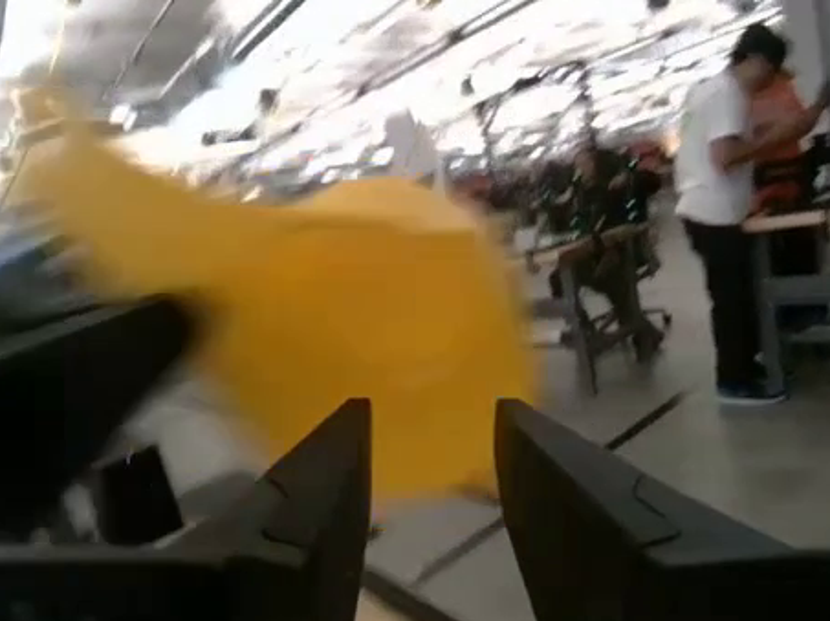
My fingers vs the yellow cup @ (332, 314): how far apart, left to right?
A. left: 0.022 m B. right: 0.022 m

A

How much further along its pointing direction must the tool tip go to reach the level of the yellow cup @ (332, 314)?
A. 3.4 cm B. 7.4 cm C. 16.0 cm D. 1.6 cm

A

